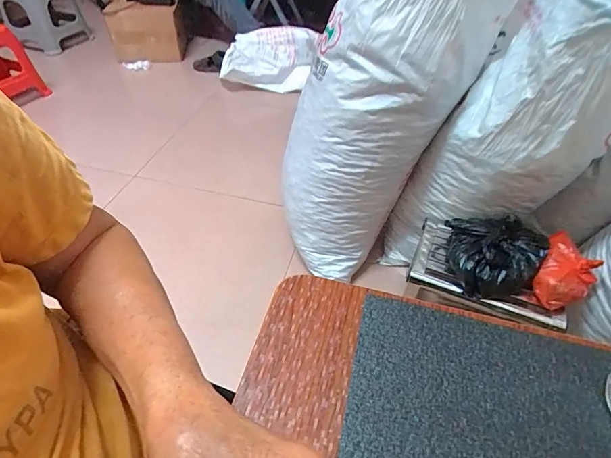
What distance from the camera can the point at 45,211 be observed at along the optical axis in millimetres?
248

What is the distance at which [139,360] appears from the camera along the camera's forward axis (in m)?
0.210

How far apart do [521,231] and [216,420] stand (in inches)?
29.48

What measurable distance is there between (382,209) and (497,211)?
0.243 m

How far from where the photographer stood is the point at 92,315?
26.3cm

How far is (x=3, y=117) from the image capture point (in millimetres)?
222

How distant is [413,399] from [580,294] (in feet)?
2.071

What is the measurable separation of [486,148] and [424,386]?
583mm

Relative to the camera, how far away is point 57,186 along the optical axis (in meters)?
0.255

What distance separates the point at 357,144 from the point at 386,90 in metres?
0.117

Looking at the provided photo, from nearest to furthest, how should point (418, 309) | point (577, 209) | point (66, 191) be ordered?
point (66, 191)
point (418, 309)
point (577, 209)

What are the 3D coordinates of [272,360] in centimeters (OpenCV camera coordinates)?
(-2.5, 9.8, 28.6)

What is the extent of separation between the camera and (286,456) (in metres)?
0.163

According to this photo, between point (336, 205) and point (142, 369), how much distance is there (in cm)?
69.8

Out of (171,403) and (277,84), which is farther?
(277,84)

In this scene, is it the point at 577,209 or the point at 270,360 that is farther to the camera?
the point at 577,209

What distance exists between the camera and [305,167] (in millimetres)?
867

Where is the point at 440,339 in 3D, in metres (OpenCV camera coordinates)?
(0.103, 0.085, 0.294)

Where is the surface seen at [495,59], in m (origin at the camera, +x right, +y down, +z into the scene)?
(0.404, -0.359, 0.814)

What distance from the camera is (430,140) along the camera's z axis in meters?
0.822

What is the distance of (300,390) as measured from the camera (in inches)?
10.76

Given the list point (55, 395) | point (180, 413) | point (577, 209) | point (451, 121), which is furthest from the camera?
point (577, 209)

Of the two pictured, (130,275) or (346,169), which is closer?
(130,275)
